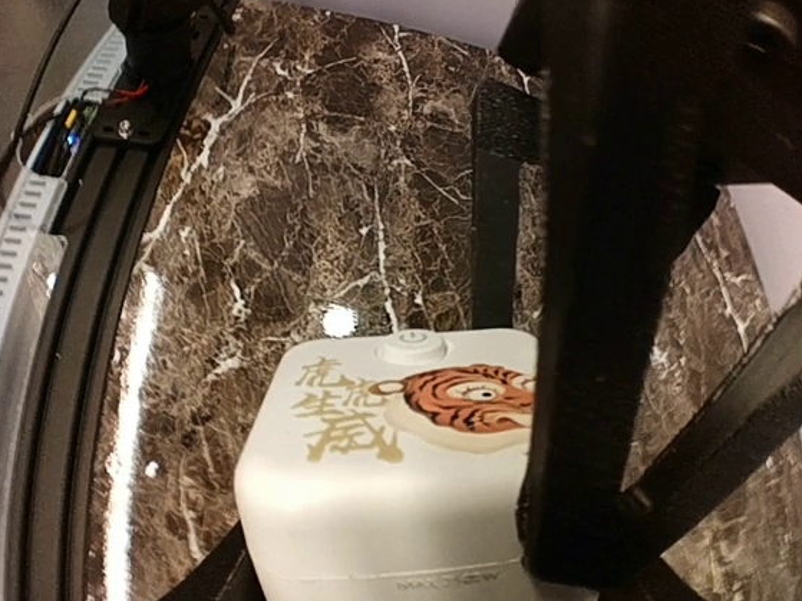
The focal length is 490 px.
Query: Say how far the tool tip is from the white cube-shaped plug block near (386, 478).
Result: About 4.3 cm from the white cube-shaped plug block near (386, 478).
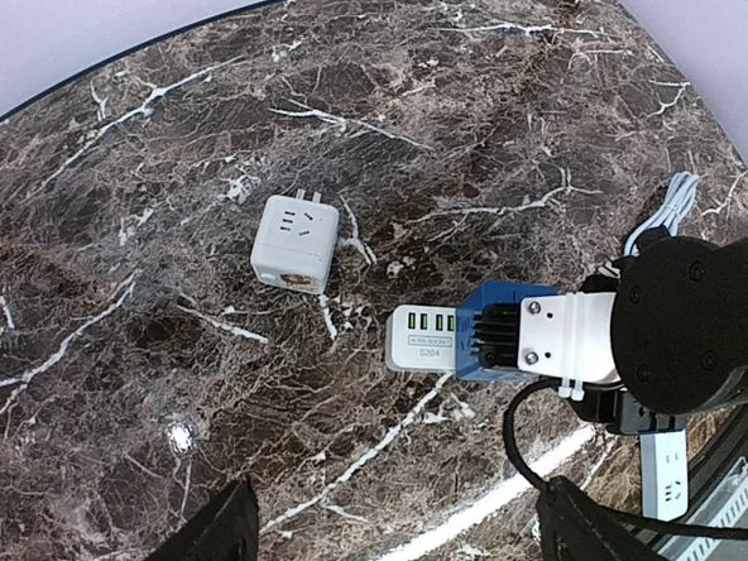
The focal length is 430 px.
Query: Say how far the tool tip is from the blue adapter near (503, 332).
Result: About 13.7 cm from the blue adapter near (503, 332).
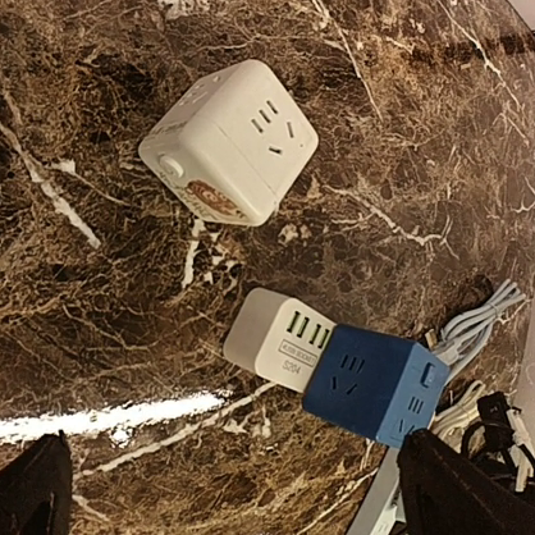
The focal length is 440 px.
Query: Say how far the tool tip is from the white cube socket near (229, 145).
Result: About 12.5 cm from the white cube socket near (229, 145).
